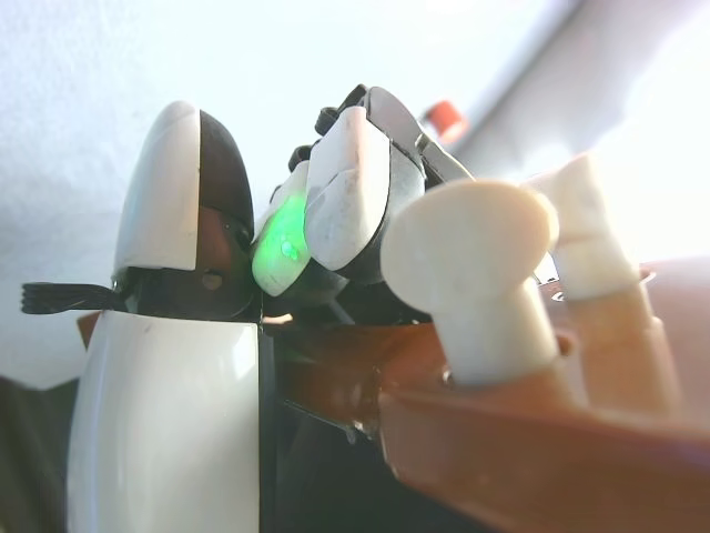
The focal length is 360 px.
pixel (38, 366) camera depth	17 inches
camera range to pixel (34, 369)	17 inches
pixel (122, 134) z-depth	9 inches
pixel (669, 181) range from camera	14 inches
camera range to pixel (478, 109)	17 inches
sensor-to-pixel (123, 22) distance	7 inches
